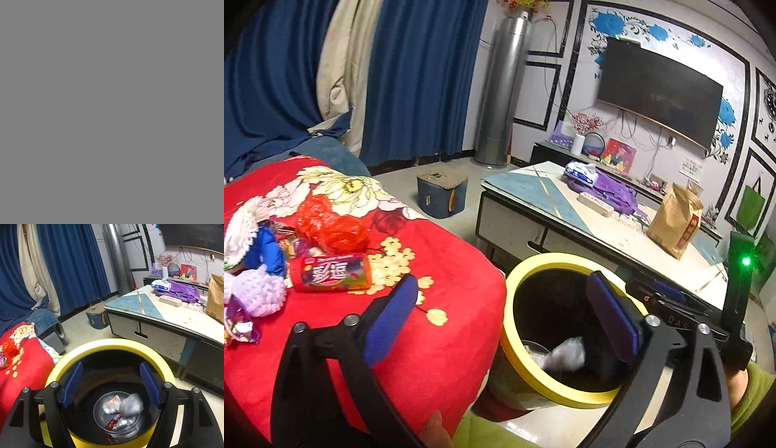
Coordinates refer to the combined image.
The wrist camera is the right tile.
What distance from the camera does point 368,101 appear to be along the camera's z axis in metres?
1.276

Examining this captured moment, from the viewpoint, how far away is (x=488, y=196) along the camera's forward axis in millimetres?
840

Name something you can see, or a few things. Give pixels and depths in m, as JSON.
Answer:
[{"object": "blue stool", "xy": [441, 198], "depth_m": 1.244}, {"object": "red plastic bag", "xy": [331, 224], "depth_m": 0.179}, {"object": "red flowered blanket", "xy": [438, 338], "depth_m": 0.148}, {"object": "red candy tube", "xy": [332, 274], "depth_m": 0.144}]

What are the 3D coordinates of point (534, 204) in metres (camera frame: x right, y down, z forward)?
(0.123, -0.054, 0.749)

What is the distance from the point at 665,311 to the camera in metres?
0.129

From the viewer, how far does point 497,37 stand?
1.705 m

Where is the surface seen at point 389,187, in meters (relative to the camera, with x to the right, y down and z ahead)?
(-0.895, -0.261, 1.535)

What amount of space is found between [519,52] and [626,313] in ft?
8.014

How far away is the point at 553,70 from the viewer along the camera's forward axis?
1843 mm

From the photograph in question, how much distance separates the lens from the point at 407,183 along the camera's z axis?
5.450 ft

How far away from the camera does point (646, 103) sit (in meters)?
1.375

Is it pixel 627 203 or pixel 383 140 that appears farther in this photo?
pixel 383 140

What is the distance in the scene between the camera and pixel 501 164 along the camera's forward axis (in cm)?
242.5

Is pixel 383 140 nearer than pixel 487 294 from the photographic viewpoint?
No

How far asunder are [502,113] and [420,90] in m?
0.893

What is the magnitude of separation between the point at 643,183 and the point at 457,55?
2.138 m

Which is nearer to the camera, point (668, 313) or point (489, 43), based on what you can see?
point (668, 313)

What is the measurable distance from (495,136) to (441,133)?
1.914ft
